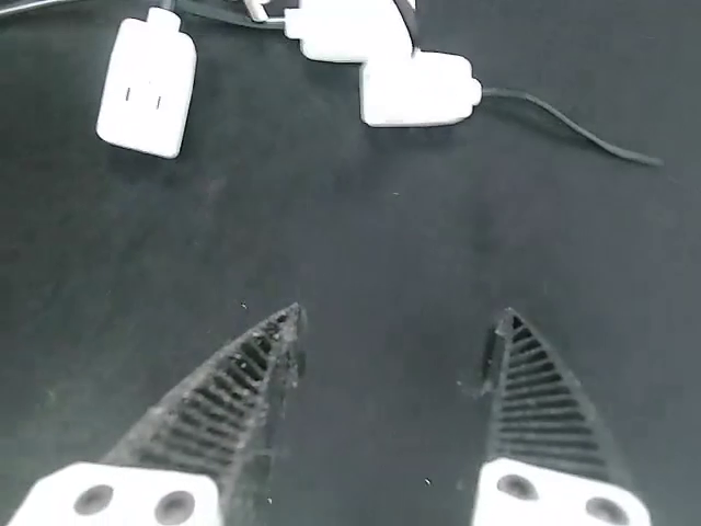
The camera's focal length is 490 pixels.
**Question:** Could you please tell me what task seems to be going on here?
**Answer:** The gripper seems to be getting ready to pick up or handle the white corded electrical pieces on the dark surface.

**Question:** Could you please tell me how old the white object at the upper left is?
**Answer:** I'm sorry, but I can't tell its age from the photo.

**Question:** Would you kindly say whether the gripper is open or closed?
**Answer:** The gripper is open, with a wide gap between its two fingers.

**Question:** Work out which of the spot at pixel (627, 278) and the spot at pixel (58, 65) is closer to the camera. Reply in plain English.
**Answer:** Measured from the camera, the closer of the spot at pixel (627, 278) and the spot at pixel (58, 65) is the spot at pixel (58, 65).

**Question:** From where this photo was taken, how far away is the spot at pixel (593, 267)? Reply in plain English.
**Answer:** The z-distance from the camera to the spot at pixel (593, 267) is 27.2cm.

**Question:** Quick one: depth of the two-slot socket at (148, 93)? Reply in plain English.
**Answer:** Measured from the camera, the two-slot socket at (148, 93) is 20.4cm away.

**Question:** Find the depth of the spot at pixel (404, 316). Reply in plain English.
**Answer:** The range from the camera to the spot at pixel (404, 316) is 24.9cm.

